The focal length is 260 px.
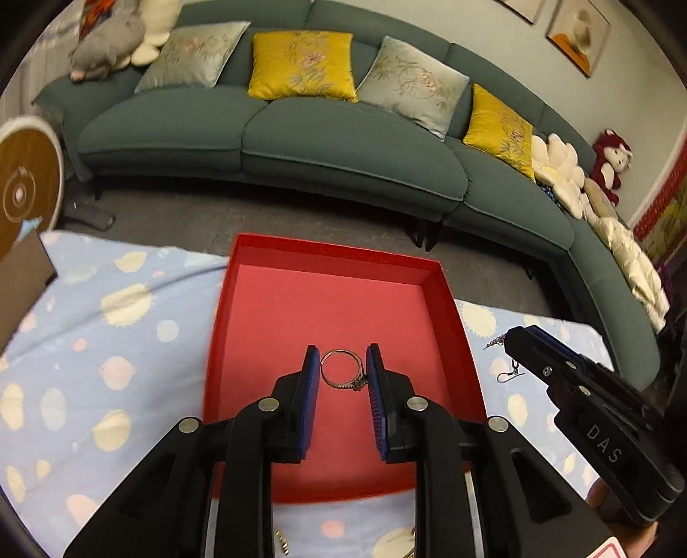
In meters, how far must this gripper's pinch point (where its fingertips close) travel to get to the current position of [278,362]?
0.124

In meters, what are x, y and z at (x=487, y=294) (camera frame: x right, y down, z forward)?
(0.592, 0.024, 0.995)

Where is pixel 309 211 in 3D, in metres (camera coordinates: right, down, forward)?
(-0.135, -0.294, 0.988)

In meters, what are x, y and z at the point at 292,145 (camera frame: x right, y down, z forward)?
(-0.141, -0.384, 0.632)

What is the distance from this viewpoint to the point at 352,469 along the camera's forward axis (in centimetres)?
19.0

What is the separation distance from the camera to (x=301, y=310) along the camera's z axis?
27.3 cm

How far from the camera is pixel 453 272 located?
1.006 metres

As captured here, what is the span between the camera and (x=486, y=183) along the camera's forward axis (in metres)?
0.769

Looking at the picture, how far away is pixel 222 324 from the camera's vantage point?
0.221 meters

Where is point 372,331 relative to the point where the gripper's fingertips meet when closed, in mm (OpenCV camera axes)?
(30, 11, 152)

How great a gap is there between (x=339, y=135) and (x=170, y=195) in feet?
2.362

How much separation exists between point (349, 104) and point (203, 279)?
0.872 metres

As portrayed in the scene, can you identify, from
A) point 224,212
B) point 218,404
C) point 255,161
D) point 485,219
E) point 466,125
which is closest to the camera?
point 218,404

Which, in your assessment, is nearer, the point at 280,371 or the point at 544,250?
the point at 280,371

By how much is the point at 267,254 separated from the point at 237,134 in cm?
54.9

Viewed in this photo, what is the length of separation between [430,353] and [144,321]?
31.0cm

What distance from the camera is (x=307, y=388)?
0.090 metres

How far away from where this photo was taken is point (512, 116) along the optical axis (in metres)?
0.901

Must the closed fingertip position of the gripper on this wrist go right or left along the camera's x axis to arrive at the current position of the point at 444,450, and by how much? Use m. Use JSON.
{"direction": "right", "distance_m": 0.026}

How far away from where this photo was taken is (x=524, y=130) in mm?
922

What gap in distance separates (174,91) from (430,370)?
1.149m

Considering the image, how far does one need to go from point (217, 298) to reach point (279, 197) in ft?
2.762

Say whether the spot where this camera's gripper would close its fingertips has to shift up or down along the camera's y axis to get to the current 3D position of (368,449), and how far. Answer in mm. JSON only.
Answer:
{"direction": "down", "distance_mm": 109}

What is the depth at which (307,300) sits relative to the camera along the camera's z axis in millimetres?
283

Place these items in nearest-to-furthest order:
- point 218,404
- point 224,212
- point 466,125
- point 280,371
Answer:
point 218,404 → point 280,371 → point 224,212 → point 466,125

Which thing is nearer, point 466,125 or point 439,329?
point 439,329

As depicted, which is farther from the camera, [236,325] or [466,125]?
[466,125]
